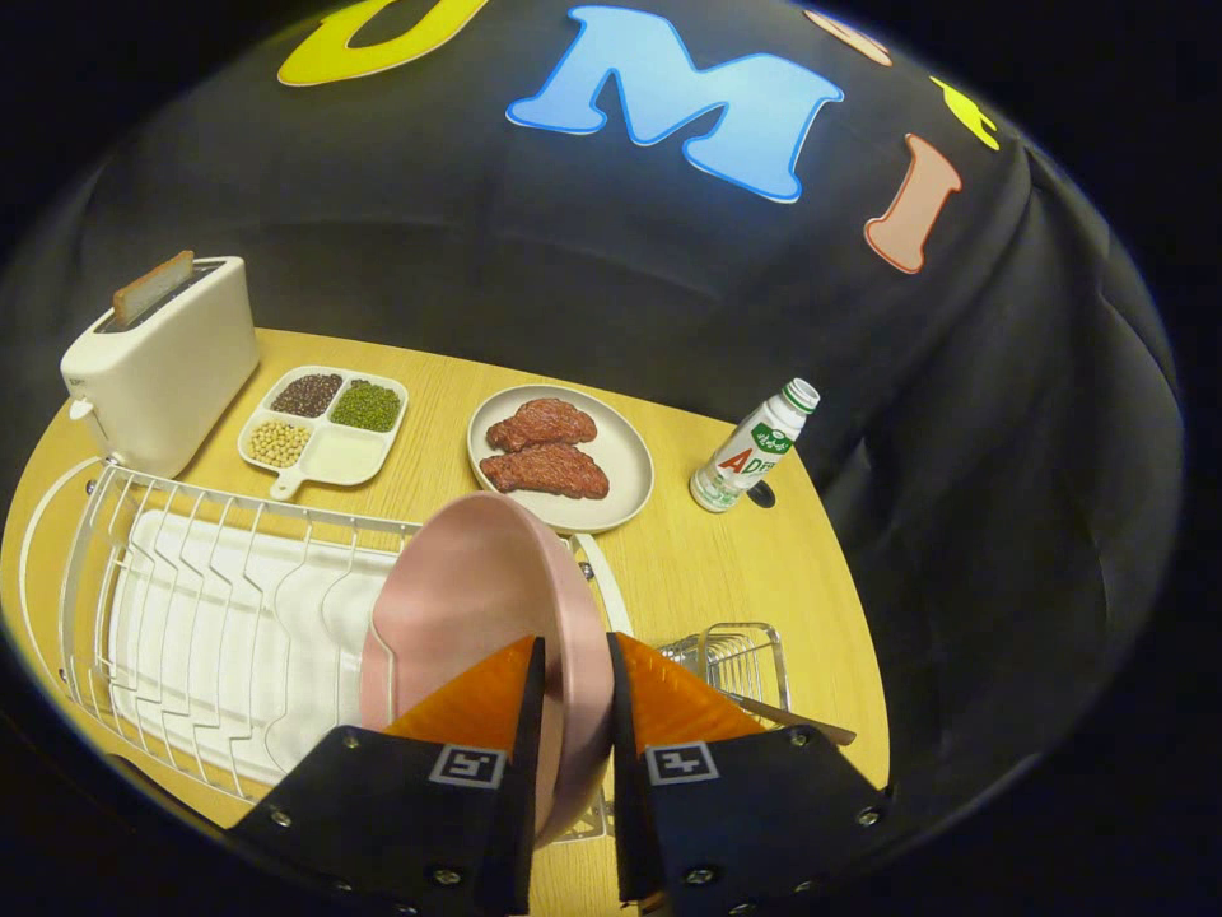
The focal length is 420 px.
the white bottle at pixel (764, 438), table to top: 195 mm
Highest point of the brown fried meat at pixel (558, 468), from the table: 24 mm
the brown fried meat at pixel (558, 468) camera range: 413 mm
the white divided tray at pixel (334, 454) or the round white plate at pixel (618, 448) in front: the white divided tray
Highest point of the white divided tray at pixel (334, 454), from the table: 19 mm
